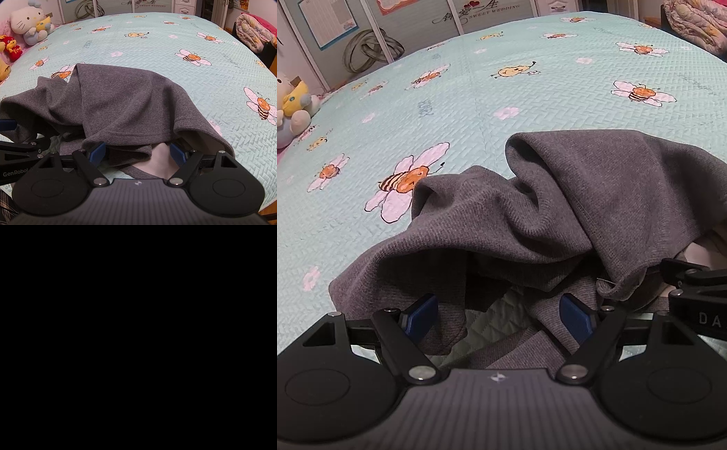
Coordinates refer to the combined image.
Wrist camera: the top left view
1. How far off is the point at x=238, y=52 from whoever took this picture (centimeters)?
53.3 cm.
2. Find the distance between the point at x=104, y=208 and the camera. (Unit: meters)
0.039 m.
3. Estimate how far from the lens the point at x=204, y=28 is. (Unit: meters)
0.761 m.
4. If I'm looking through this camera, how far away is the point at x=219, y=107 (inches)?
11.9 in.
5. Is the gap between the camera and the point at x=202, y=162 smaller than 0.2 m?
Yes.
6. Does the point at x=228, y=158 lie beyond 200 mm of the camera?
No.
